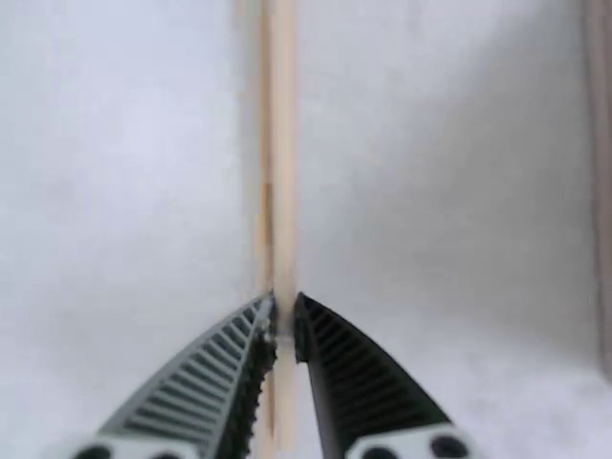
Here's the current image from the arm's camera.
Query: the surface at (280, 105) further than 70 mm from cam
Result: Yes
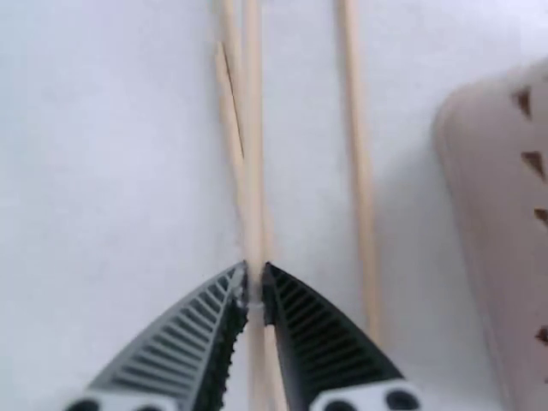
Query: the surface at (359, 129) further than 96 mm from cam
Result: Yes
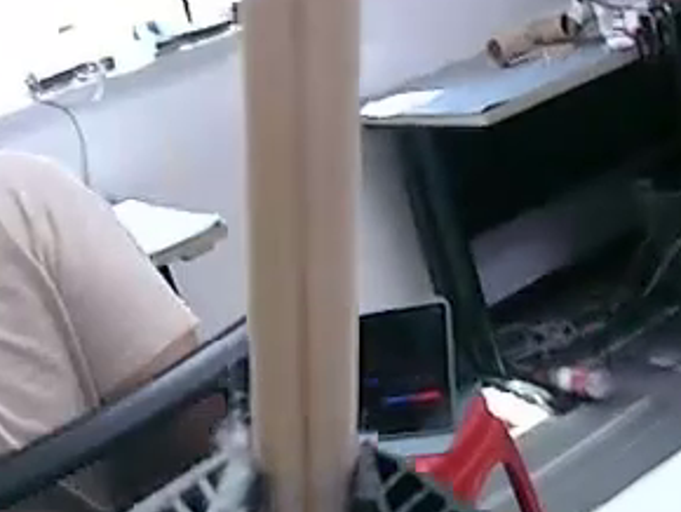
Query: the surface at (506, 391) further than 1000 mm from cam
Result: Yes
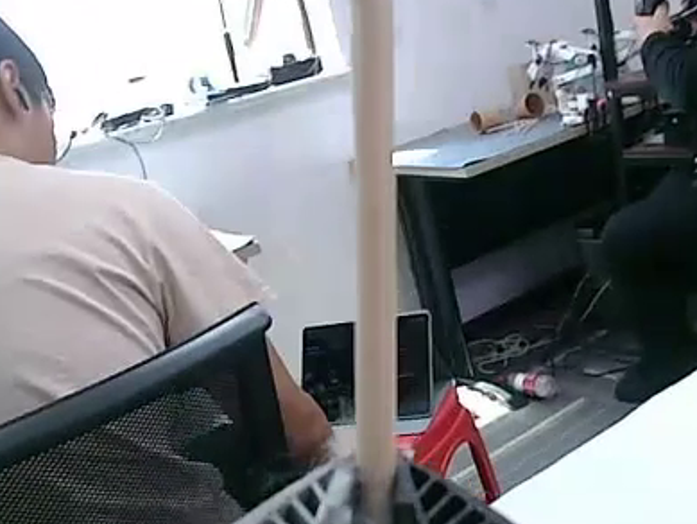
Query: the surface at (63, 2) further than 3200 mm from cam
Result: No
